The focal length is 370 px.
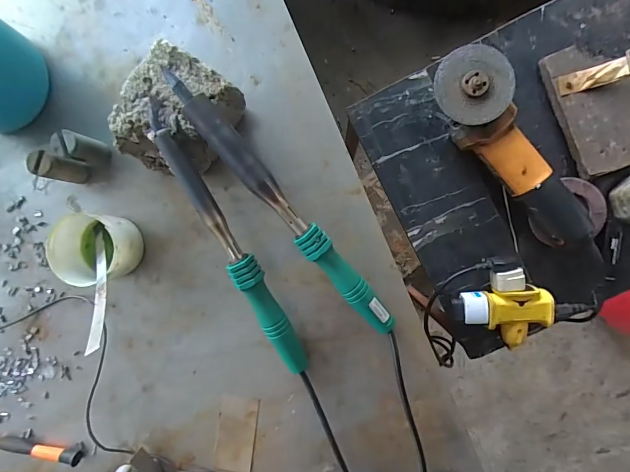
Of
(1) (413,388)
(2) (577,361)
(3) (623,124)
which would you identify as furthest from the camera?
(2) (577,361)

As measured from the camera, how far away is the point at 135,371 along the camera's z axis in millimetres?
387

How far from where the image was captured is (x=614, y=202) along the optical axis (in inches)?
20.16

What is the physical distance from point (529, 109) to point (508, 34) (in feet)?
0.358

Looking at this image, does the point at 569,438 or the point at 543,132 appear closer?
the point at 543,132

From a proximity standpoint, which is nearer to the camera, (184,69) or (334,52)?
(184,69)

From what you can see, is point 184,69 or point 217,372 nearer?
point 184,69

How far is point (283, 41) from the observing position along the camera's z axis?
1.213 feet

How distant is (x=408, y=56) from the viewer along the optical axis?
1.106 metres

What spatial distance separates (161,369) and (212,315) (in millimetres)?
78

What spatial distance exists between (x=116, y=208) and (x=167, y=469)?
10.83 inches

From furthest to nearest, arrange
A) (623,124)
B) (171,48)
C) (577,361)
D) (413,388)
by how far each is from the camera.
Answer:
(577,361), (623,124), (413,388), (171,48)

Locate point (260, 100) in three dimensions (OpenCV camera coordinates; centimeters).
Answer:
(-5.5, -13.8, 37.7)

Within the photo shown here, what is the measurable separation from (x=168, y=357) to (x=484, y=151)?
452 mm

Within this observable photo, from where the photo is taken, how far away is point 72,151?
1.114ft

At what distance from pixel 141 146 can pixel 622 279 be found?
0.644 meters

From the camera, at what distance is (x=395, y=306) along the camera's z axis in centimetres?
37.4

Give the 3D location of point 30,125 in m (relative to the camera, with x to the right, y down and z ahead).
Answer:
(-0.303, -0.118, 0.396)

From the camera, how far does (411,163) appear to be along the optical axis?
536 millimetres

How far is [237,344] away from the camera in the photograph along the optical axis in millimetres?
391

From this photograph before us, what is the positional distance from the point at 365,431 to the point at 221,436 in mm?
149

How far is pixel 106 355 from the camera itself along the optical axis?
374mm

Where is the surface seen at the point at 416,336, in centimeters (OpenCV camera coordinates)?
(10.1, 10.1, 37.2)
